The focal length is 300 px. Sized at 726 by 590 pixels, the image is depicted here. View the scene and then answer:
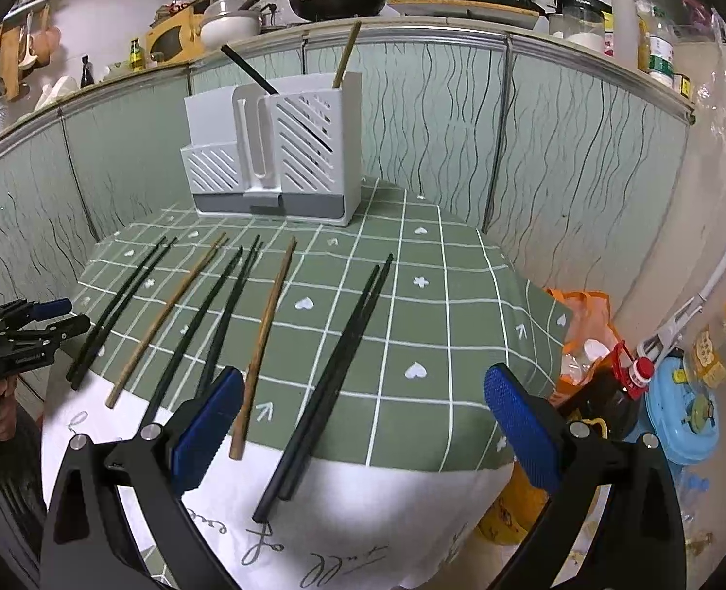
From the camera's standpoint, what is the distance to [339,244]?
0.327m

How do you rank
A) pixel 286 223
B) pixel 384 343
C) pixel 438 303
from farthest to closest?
pixel 286 223 → pixel 438 303 → pixel 384 343

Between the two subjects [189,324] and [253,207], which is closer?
[189,324]

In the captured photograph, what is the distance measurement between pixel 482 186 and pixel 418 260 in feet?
1.273

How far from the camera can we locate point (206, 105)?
0.294 meters

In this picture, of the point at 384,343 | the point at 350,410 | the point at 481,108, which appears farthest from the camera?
the point at 481,108

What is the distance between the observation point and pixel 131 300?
0.841ft

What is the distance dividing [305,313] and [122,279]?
257 mm

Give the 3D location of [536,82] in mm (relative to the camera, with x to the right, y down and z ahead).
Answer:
(323, -390, 377)

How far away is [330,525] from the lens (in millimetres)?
127

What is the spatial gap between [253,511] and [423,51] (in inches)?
27.65

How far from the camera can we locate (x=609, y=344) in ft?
1.489

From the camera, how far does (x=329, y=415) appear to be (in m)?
0.181

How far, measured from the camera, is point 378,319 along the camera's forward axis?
24.4 centimetres

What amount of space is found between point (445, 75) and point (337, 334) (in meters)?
0.545

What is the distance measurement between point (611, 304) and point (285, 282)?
0.778m

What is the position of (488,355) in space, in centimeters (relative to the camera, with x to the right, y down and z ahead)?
(9.7, 4.7, 21.4)

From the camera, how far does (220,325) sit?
0.231 m

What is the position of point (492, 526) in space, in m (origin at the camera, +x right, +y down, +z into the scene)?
(0.206, 0.371, 0.335)

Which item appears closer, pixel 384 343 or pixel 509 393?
pixel 509 393

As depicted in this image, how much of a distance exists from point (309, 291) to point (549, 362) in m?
0.251

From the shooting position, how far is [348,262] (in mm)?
300

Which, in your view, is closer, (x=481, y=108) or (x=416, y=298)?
(x=416, y=298)
